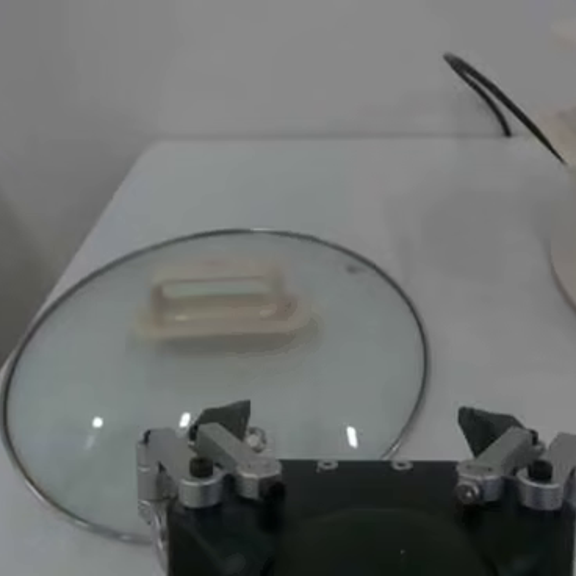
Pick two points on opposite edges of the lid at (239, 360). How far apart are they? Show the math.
Real size ~ 27.9 cm
Opposite edges: (4, 442), (408, 302)
Apparent size = sqrt((408 - 4)**2 + (442 - 302)**2) = 428 px
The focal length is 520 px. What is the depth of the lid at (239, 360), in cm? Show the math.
Distance = focal length * real size / apparent size = 520 * 27.9 / 428 = 33.9 cm
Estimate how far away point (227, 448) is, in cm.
15.6
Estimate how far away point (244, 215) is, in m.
0.50
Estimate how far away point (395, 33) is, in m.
0.58
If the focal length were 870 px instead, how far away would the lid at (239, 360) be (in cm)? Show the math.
Distance = focal length * real size / apparent size = 870 * 27.9 / 428 = 56.7 cm
